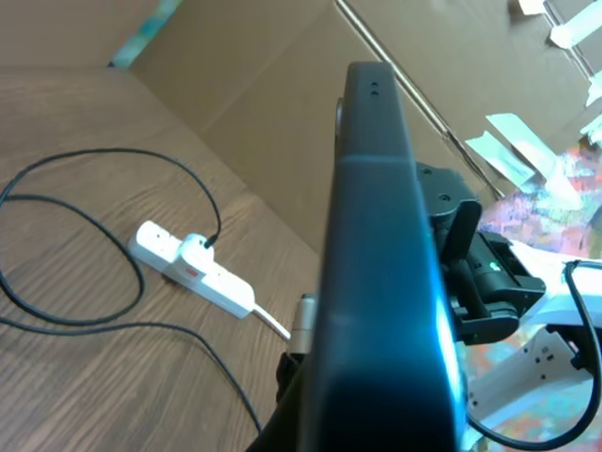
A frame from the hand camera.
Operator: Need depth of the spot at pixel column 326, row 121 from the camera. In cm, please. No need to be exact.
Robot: Roughly 94 centimeters.
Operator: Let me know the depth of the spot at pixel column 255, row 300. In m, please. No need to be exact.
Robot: The spot at pixel column 255, row 300 sits about 0.71 meters away.
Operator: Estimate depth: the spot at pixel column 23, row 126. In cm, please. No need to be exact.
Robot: That's 59 centimeters.
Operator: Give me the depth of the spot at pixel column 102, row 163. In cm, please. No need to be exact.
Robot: Depth: 66 centimeters.
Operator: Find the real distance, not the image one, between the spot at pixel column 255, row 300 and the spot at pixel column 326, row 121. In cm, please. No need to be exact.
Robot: That's roughly 46 centimeters.
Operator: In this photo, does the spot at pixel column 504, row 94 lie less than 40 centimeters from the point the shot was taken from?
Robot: no
